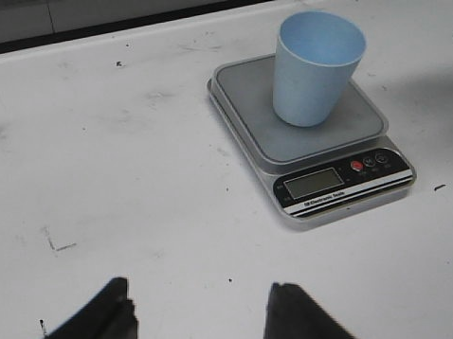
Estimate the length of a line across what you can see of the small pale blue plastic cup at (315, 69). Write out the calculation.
True size ≈ 6.8 cm
Opposite edges: (276, 50), (345, 85)
Size in the image = √((345 - 276)² + (85 - 50)²) = 77 px
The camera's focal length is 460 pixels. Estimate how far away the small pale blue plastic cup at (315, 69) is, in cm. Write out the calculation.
Depth = focal length · true size / size in the image = 460 · 6.8 / 77 = 40.6 cm
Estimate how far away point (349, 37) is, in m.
0.41
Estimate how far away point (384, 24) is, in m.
0.63
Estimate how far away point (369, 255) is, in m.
0.41
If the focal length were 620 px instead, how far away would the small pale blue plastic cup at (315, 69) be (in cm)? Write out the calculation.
Depth = focal length · true size / size in the image = 620 · 6.8 / 77 = 54.8 cm
